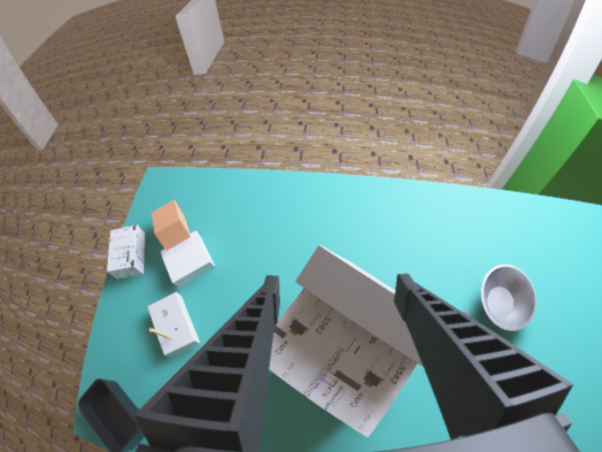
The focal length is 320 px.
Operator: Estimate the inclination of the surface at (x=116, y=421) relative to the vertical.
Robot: about 90 degrees
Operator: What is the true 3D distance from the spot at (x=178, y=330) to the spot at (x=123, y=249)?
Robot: about 17.5 centimetres
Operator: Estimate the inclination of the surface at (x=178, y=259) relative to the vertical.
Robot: about 90 degrees
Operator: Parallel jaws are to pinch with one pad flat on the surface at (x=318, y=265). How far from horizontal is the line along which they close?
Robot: about 68 degrees
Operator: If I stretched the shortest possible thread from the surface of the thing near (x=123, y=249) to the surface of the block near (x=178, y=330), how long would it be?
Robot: about 6.9 centimetres
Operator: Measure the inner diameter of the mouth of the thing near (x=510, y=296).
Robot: about 10.0 centimetres
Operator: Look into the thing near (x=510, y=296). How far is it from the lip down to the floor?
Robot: about 3.0 centimetres
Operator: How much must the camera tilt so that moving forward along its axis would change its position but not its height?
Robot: about 61 degrees
